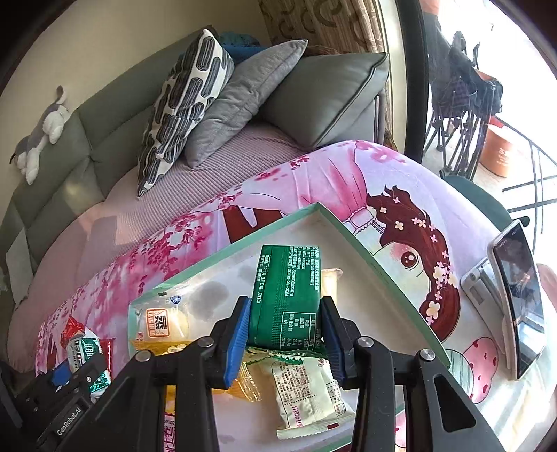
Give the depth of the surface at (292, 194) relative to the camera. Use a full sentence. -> Measured from the camera, the surface at (292, 194) is 31.5 centimeters away.
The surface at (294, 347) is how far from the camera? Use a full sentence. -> In camera coordinates, the surface at (294, 347) has a depth of 10.2 centimeters.
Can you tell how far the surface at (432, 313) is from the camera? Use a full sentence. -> The surface at (432, 313) has a depth from the camera of 16.7 centimeters.
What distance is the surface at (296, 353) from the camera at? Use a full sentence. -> Along the camera's viewing axis, the surface at (296, 353) is 10.4 centimeters out.
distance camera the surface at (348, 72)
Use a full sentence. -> Measured from the camera, the surface at (348, 72) is 32.3 centimeters away.
